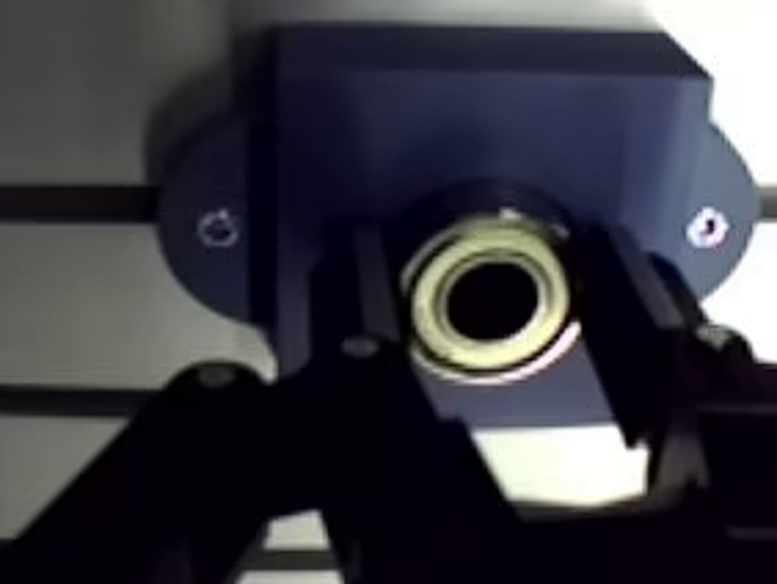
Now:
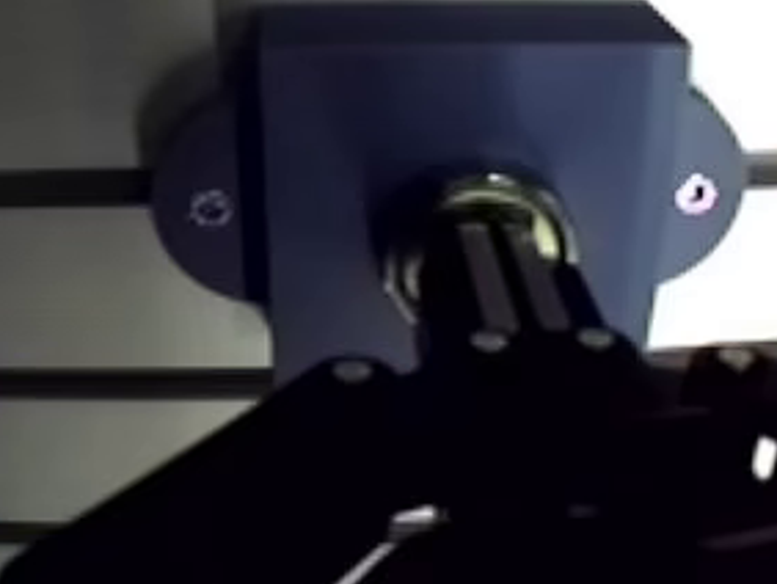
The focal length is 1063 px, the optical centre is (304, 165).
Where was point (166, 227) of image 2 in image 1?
[171, 246]
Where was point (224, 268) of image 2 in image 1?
[229, 290]
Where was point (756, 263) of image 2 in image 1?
[764, 295]
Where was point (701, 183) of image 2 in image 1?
[712, 216]
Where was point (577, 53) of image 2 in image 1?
[599, 84]
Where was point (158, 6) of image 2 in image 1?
[172, 22]
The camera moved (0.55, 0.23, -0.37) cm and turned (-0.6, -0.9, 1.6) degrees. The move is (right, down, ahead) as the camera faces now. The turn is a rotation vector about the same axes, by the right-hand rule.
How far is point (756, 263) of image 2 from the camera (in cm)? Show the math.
Same point in image 1: (764, 295)
Lens distortion: too large to triangulate
Depth ≈ 22.2 cm
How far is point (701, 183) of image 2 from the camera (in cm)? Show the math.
Same point in image 1: (712, 216)
Lens distortion: too large to triangulate
Depth ≈ 20.3 cm
